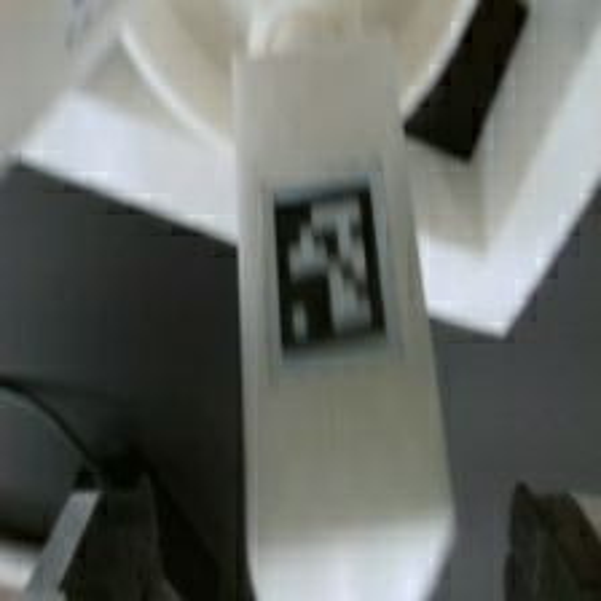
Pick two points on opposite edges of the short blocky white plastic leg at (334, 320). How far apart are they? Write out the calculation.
Actual size ~ 3.5 cm
Opposite edges: (242, 324), (424, 318)
Size in pixels = sqrt((424 - 242)**2 + (324 - 318)**2) = 182 px
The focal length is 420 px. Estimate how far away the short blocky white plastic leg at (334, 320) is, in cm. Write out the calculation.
Distance from the camera = focal length * actual size / size in pixels = 420 * 3.5 / 182 = 8.1 cm
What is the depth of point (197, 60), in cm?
13.3
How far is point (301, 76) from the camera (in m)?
0.092
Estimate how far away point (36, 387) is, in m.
0.249
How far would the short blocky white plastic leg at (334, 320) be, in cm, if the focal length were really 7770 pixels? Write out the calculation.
Distance from the camera = focal length * actual size / size in pixels = 7770 * 3.5 / 182 = 149.4 cm
